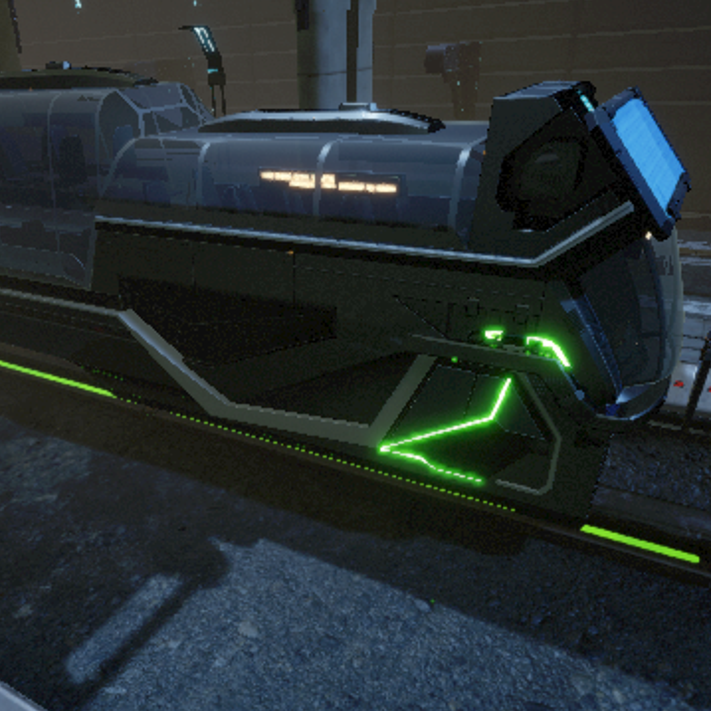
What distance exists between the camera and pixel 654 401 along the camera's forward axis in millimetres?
7650

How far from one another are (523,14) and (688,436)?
17030 millimetres

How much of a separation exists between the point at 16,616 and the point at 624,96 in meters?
9.61

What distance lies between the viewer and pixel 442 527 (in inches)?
380

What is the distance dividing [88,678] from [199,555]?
94.7 inches

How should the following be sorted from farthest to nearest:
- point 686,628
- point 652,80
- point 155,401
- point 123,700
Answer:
point 652,80 > point 155,401 > point 686,628 > point 123,700

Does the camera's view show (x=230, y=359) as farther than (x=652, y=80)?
No

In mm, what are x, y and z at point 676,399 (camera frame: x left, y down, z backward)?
(-4810, 778, -10412)

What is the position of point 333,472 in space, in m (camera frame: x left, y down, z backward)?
(0.42, 2.07, -10.77)

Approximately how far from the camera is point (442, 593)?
8.40m

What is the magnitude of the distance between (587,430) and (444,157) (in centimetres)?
422

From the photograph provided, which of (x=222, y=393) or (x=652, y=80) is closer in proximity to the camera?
(x=222, y=393)

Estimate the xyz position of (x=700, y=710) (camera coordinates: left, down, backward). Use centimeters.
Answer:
(-372, 392, -696)

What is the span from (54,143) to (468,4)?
1664 centimetres

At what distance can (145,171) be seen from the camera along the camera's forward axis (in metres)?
11.9

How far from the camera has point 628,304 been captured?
9.02 m

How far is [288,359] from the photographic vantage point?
883 cm

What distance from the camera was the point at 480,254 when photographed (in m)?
7.17

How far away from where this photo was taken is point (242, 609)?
7977 millimetres

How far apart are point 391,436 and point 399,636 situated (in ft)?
8.90

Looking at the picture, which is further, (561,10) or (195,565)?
(561,10)

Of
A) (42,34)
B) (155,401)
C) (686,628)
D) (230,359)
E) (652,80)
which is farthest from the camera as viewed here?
(42,34)

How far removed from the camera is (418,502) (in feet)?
33.5
